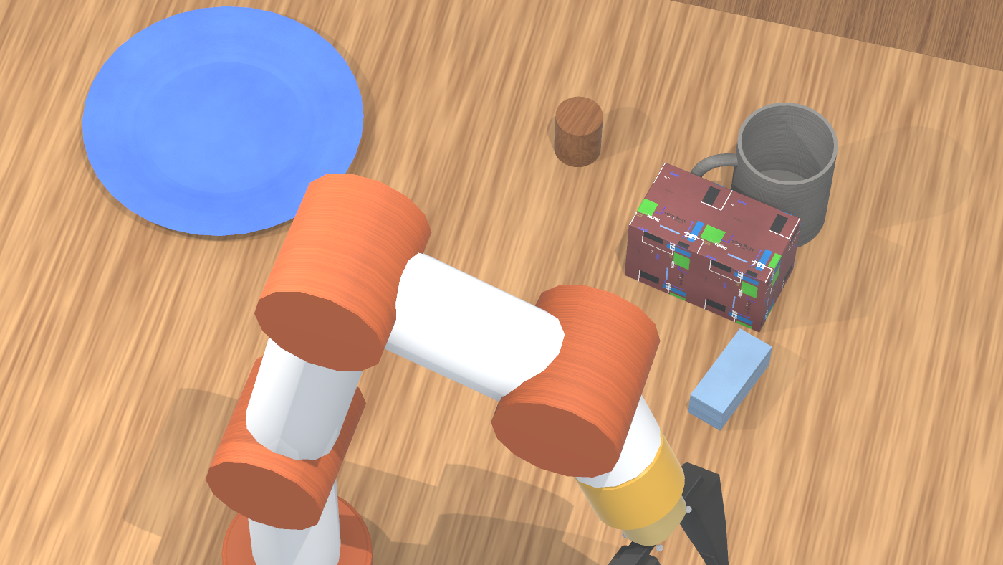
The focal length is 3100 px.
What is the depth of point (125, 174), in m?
2.49
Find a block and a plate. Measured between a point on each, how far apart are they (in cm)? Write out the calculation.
Block: pixel (729, 379), depth ≈ 237.4 cm
Plate: pixel (221, 120), depth ≈ 252.6 cm
Difference in the image plane ≈ 45.3 cm
Depth difference = 252.6 - 237.4 = 15.2 cm
Total distance = √(difference in the image plane² + depth difference²) = √(45.3² + 15.2²) = 47.8 cm
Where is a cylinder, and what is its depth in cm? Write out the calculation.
Position in the image: (578, 131)
Edges: (576, 166), (580, 97)
Apparent size = √((580 - 576)² + (166 - 97)²) = 69 px
True size ≈ 5.7 cm
Distance from the camera = focal length × true size / apparent size = 3100 × 5.7 / 69 = 256.1 cm
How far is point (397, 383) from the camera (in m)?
2.40
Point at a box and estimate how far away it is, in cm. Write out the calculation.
Position in the image: (711, 247)
Edges: (635, 213), (787, 278)
Apparent size = √((787 - 635)² + (278 - 213)²) = 165 px
True size ≈ 13.2 cm
Distance from the camera = focal length × true size / apparent size = 3100 × 13.2 / 165 = 248.0 cm
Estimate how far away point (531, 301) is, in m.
2.44
